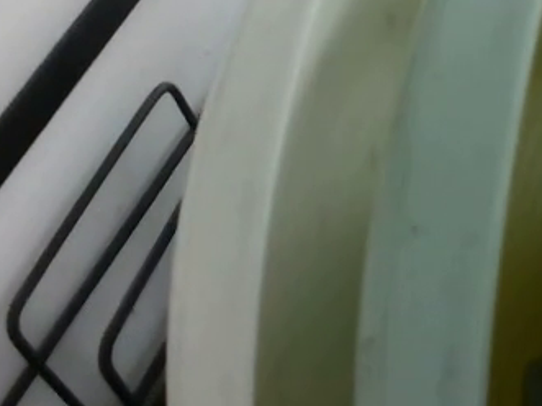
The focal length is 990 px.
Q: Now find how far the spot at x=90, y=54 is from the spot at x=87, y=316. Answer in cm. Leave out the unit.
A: 8.0
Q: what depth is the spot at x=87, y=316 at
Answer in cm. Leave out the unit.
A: 31.2
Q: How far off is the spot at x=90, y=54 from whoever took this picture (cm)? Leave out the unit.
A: 29.2
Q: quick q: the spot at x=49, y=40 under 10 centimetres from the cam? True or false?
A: False
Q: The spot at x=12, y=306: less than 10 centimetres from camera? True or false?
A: False
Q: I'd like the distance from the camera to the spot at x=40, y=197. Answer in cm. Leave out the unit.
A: 28.6
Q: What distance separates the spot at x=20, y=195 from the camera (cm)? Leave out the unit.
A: 27.9
